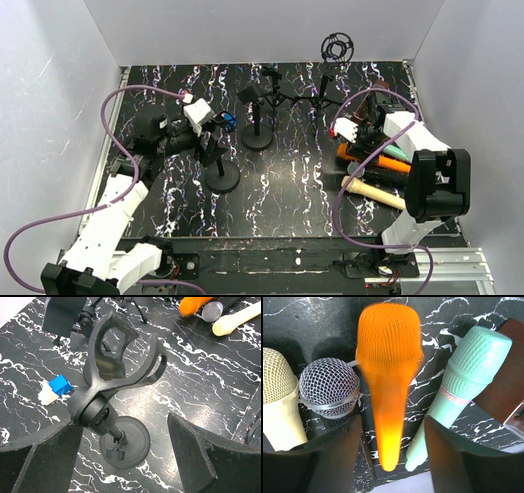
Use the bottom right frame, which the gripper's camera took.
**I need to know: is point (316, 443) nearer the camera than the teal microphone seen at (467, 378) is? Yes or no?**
yes

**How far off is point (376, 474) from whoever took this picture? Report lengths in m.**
I'd say 0.312 m.

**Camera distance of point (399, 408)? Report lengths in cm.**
14.0 cm.

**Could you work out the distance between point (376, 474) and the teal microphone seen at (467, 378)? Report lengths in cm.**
They're about 25.6 cm apart.

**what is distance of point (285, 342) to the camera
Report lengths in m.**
I'd estimate 0.139 m.

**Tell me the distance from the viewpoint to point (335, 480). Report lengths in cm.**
8.3 cm from the camera.

